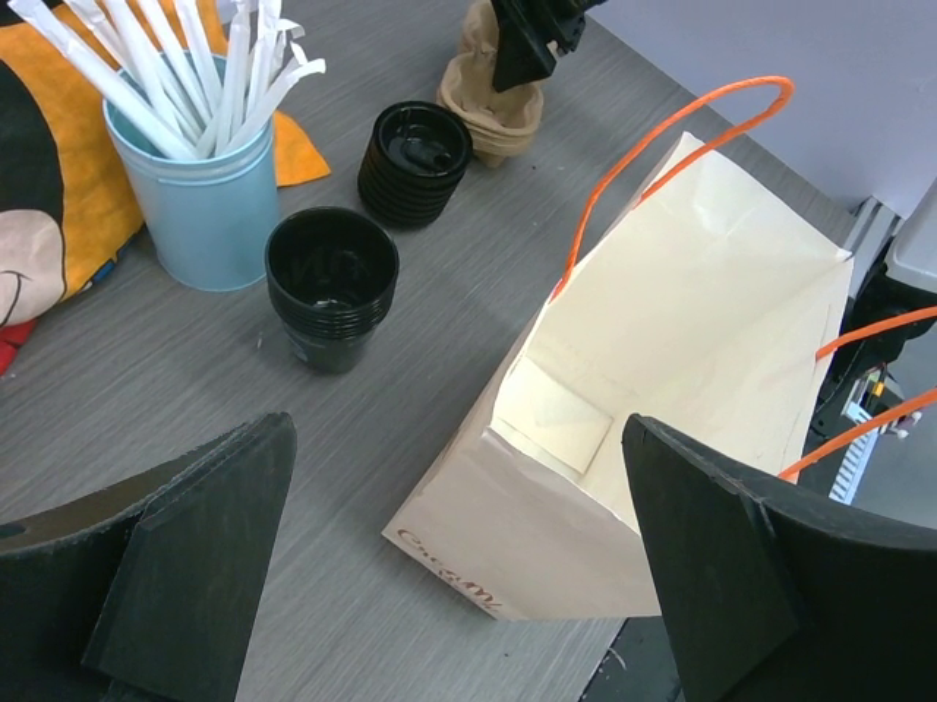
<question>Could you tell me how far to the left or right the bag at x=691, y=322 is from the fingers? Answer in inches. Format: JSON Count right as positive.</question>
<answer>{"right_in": 6.1}</answer>
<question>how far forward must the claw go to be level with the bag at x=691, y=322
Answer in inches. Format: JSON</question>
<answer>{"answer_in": 7.1}</answer>
